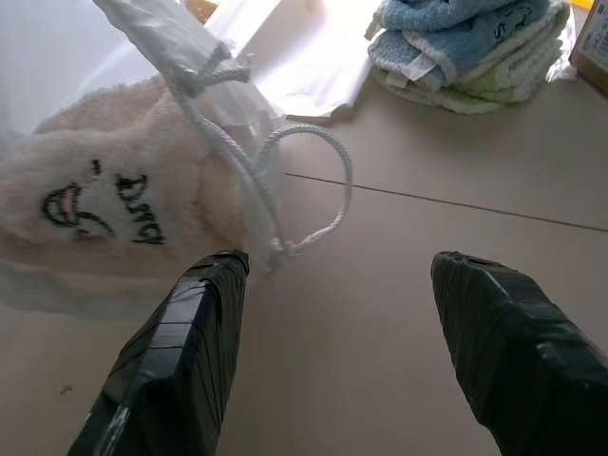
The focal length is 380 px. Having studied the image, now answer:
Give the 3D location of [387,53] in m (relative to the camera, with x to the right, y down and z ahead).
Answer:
(0.087, -0.164, 0.354)

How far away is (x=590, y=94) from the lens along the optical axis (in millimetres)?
332

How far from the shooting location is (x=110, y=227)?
17.4cm

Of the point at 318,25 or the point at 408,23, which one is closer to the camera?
the point at 408,23

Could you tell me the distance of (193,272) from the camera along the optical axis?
0.08 m

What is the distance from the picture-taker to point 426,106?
1.165 feet

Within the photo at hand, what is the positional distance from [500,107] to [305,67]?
0.20 metres

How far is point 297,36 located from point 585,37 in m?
0.29

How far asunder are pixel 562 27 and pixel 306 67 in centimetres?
24.4

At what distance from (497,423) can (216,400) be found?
0.05 metres

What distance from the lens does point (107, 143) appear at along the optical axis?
0.15 metres

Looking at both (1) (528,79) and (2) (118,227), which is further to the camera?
(1) (528,79)

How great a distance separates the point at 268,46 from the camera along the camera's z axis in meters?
0.43

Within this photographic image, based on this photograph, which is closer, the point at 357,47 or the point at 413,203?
the point at 413,203

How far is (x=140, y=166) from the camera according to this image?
15.0cm

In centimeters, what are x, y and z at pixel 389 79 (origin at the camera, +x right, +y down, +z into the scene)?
(9.2, -14.4, 36.3)

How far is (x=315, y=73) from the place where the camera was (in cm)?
40.7

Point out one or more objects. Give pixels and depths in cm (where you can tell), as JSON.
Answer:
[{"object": "cream towel", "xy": [104, 209], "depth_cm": 17.1}, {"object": "white cord", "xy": [304, 190]}]
